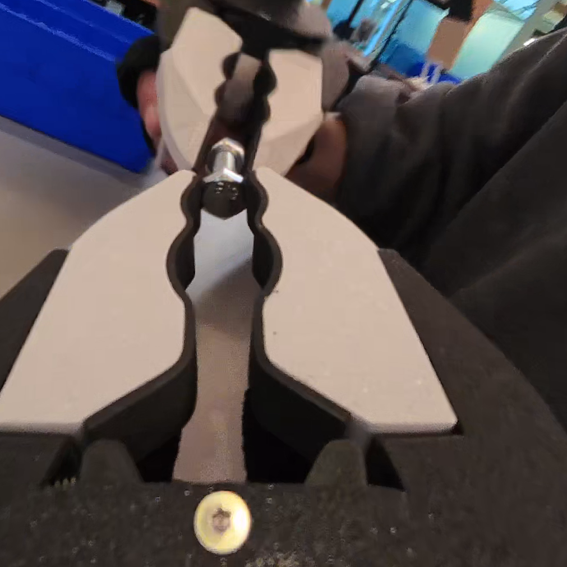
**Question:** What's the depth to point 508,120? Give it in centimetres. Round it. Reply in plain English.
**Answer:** The estimated depth of point 508,120 from the camera is 40 centimetres.

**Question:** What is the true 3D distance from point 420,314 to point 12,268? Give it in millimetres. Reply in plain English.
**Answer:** The distance from point 420,314 to point 12,268 is 279 millimetres.

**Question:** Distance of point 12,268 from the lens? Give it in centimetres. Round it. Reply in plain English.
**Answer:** The camera sees point 12,268 at a depth of 28 centimetres.

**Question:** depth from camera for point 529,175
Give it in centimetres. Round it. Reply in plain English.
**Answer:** The depth of point 529,175 is 37 centimetres.

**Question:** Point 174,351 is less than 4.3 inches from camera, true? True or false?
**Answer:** true

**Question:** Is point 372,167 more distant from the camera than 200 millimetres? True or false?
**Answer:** true

